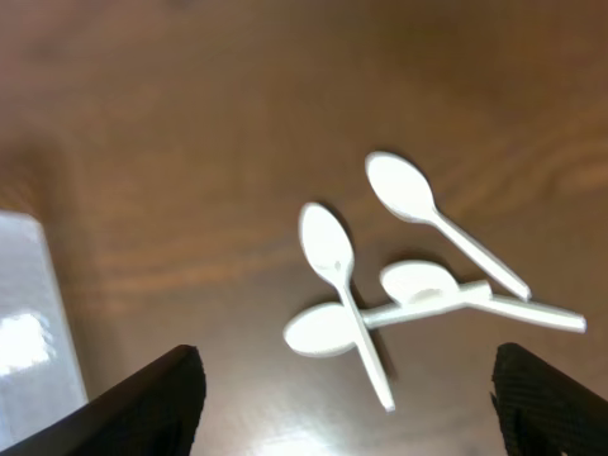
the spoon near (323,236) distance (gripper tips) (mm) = 258
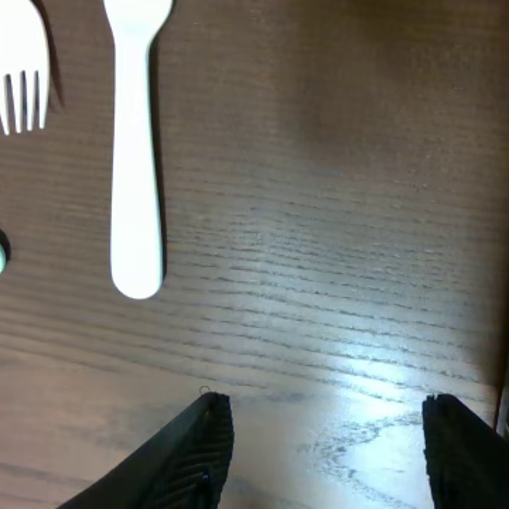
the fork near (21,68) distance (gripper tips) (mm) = 177
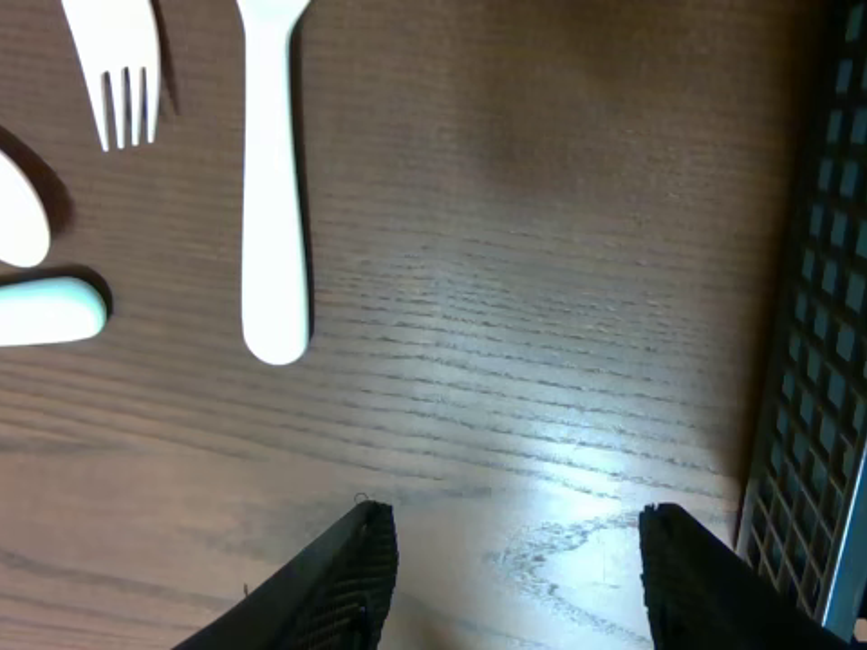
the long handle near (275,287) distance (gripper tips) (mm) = 131
